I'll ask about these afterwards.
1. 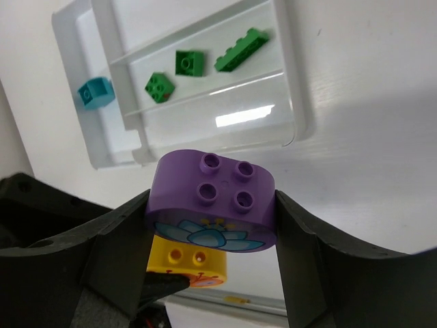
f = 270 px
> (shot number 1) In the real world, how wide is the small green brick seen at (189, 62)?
approximately 3.9 centimeters
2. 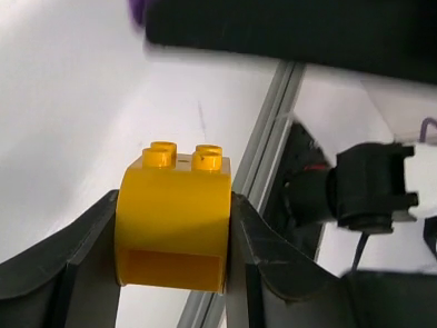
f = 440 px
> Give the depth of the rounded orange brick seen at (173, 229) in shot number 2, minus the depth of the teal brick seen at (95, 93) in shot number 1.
-30.5 centimeters
